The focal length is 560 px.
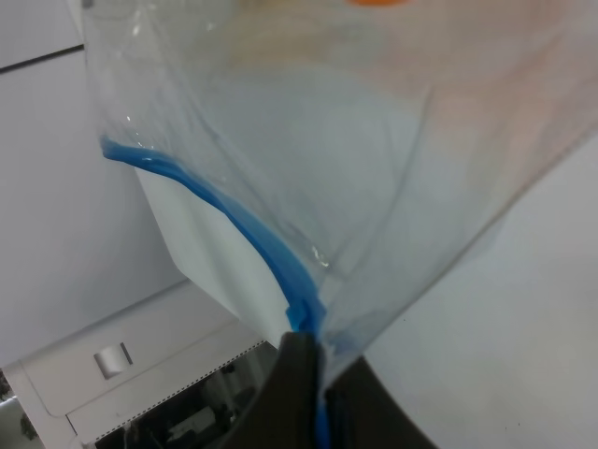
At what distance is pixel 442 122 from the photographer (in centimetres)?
20.2

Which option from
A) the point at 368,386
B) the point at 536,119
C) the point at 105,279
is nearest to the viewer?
the point at 368,386

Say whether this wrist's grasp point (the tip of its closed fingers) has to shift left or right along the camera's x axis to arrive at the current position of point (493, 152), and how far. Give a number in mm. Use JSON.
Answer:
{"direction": "right", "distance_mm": 61}

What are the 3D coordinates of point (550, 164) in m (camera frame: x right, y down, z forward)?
(0.077, -0.019, 0.172)

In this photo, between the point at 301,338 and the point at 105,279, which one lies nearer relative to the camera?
the point at 301,338

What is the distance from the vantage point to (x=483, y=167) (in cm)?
19.5

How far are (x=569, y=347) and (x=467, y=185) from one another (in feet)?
0.210

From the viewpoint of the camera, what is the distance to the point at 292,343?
108mm

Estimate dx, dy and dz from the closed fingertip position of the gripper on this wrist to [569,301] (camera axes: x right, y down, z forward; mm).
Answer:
(82, -7, 61)

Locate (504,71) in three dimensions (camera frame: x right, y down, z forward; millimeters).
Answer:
(63, -47, 172)

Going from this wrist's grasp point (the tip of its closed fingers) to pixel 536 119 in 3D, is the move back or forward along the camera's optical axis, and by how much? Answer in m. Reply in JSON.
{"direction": "forward", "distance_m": 0.050}

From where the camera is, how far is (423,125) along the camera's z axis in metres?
0.210

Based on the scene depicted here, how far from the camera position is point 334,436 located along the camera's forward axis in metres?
0.092

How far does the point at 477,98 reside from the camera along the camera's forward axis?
184 millimetres

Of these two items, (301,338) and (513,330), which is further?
(513,330)

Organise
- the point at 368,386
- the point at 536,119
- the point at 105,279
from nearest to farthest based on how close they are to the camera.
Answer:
1. the point at 368,386
2. the point at 536,119
3. the point at 105,279

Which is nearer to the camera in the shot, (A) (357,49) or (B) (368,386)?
(B) (368,386)

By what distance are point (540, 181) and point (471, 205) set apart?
33 millimetres

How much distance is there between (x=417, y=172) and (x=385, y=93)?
0.110 feet

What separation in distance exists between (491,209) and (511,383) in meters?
0.074

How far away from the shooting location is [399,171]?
232 mm

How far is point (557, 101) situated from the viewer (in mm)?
162

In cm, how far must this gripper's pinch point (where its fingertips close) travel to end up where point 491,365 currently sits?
13.5

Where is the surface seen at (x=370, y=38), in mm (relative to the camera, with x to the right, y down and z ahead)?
(28, -72, 214)

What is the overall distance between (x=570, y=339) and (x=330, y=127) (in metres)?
0.133

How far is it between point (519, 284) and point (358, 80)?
10.1 cm

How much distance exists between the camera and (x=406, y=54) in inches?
7.94
